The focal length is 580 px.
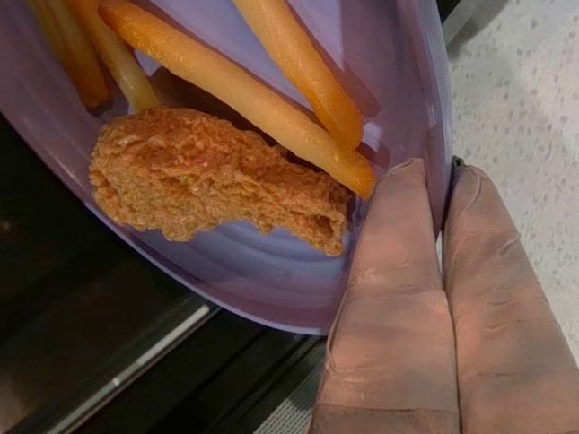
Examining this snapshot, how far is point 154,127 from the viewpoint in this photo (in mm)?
177

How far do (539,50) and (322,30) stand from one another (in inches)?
4.42

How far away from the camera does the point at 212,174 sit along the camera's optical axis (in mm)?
170

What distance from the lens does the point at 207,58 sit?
6.78 inches

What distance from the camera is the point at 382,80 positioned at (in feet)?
0.47

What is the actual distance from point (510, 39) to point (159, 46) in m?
0.13

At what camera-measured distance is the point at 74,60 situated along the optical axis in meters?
0.20

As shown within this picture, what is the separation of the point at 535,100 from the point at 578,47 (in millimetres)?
28

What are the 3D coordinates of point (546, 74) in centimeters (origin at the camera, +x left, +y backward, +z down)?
(-10.1, -21.7, -5.7)

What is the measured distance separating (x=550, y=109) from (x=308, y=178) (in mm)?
119

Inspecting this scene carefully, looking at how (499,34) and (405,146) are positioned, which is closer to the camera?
(405,146)

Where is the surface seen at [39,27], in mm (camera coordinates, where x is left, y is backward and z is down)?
(81, -204, -63)

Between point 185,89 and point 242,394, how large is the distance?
0.505 feet

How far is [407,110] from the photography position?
0.462 feet

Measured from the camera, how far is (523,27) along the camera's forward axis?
8.42 inches

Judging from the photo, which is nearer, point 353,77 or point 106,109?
point 353,77

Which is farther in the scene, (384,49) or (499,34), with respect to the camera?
(499,34)

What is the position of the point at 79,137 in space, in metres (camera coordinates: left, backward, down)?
(0.072, -0.214, -0.028)

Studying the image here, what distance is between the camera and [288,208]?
167 millimetres

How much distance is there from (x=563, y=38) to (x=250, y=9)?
0.13 metres

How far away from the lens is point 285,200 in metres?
0.17
